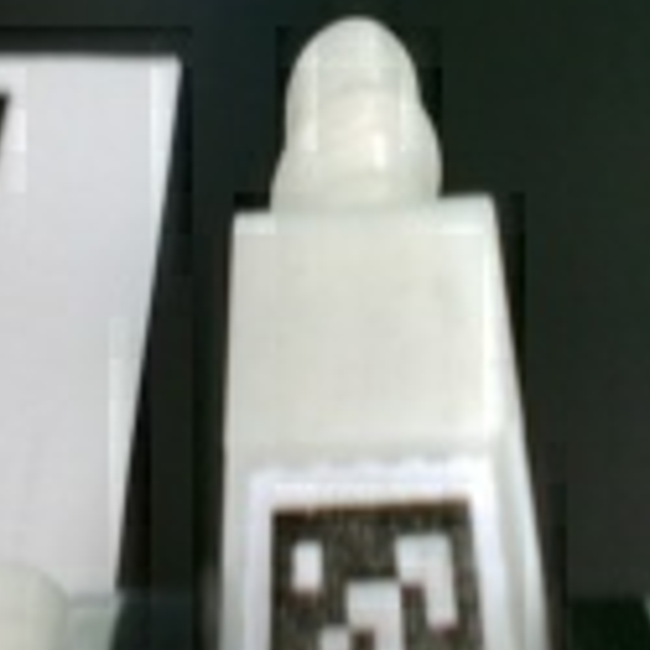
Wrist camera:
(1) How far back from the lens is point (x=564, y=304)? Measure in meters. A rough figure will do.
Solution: Somewhere near 0.21 meters.
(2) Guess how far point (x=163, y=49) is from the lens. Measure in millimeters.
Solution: I'd estimate 255 millimeters.
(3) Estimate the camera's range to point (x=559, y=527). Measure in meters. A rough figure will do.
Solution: I'd estimate 0.19 meters.
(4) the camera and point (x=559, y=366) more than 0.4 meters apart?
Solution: no
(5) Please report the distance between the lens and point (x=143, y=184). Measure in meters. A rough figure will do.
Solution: Depth: 0.23 meters.
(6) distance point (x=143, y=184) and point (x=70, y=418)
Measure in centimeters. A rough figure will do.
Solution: They're about 5 centimeters apart.
